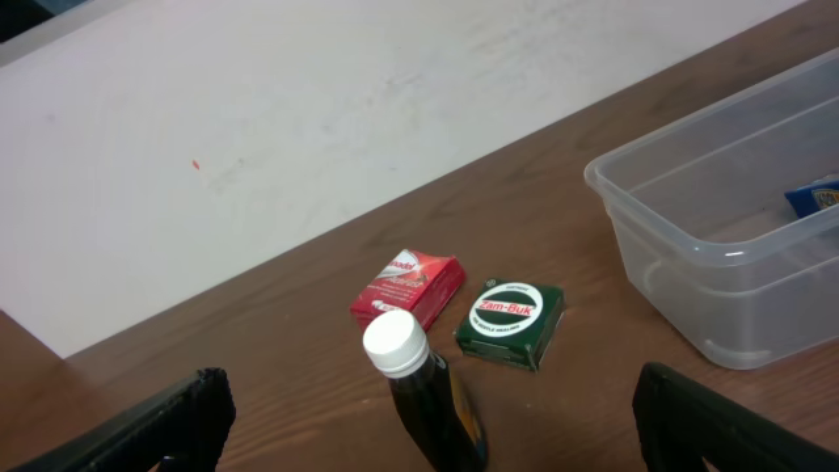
Q1. To push the blue packet near x=814, y=197 away from the gripper, which side of it should your hand go on, right or left, as seen from the camera?
A1. left

Q2. On a mirror-reversed display of this view, which side of the bottle near x=435, y=411 would the blue packet near x=814, y=197 show up on, left or right?
A2. left

